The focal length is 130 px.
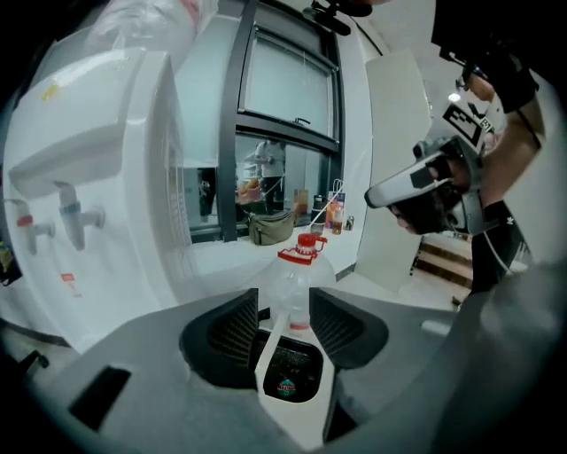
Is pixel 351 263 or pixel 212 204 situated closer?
pixel 212 204

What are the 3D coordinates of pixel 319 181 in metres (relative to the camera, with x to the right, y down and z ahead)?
(0.345, -0.430, 1.258)

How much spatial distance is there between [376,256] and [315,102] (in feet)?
4.389

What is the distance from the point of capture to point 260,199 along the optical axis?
99.2 centimetres

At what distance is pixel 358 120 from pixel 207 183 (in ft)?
3.983

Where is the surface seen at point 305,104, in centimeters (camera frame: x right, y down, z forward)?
(16.0, -92.5, 81.1)

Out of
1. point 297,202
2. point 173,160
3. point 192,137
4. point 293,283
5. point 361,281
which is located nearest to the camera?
point 173,160

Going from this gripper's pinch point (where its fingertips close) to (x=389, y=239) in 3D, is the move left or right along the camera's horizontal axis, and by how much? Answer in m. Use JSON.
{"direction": "right", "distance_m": 0.748}

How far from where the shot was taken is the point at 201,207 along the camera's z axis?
0.717 metres

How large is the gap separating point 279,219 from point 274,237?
95 millimetres

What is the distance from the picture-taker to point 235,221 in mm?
689

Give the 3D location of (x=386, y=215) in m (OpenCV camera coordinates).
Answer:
(0.731, -0.065, 0.819)

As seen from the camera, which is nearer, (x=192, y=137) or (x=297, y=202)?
(x=192, y=137)

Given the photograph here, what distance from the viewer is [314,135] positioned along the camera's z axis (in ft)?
2.844

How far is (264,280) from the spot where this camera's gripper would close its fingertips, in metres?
0.524

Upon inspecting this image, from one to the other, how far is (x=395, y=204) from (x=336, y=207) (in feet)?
2.619

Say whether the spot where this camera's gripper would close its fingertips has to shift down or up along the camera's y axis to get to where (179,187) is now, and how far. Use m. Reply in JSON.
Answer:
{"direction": "up", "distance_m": 0.134}

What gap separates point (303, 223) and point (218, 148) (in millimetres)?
764

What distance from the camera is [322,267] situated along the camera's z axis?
1.352 feet

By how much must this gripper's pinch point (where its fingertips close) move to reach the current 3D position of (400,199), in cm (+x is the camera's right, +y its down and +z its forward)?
(12.4, -8.3, 1.2)

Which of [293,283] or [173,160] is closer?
[173,160]

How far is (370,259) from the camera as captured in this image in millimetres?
951

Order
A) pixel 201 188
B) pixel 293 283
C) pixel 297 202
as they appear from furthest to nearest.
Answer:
1. pixel 297 202
2. pixel 201 188
3. pixel 293 283

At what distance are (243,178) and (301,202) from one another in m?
0.603

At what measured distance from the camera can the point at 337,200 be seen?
918 mm

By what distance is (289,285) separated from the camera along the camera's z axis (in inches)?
15.10

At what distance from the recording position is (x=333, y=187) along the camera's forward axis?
1.128 meters
